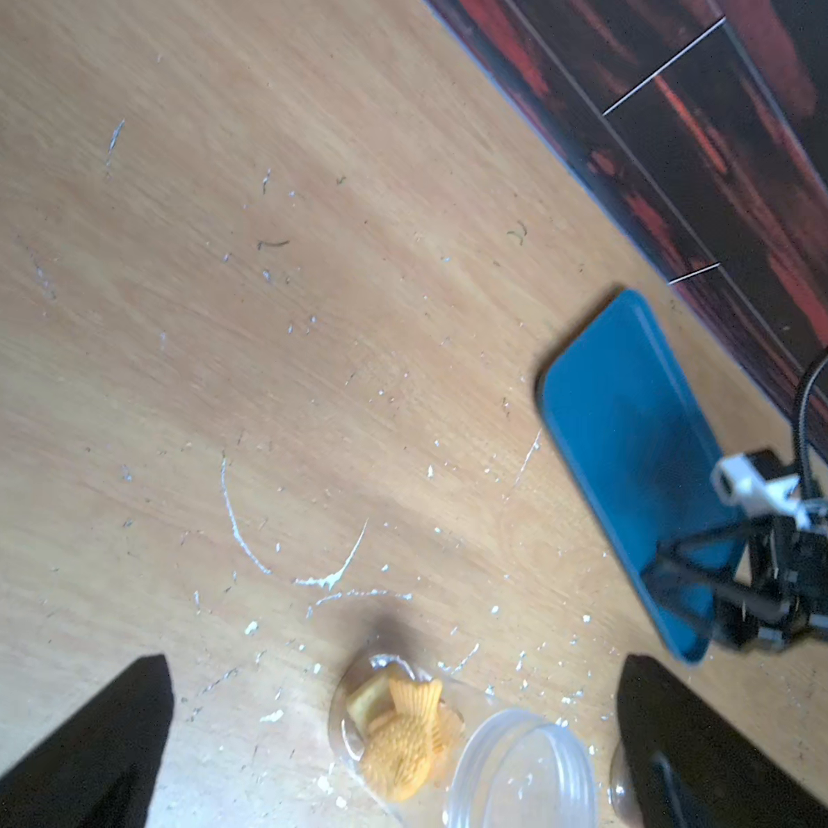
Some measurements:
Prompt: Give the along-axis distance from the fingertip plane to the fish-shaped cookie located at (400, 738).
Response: The fish-shaped cookie located at (400, 738): 8.1 cm.

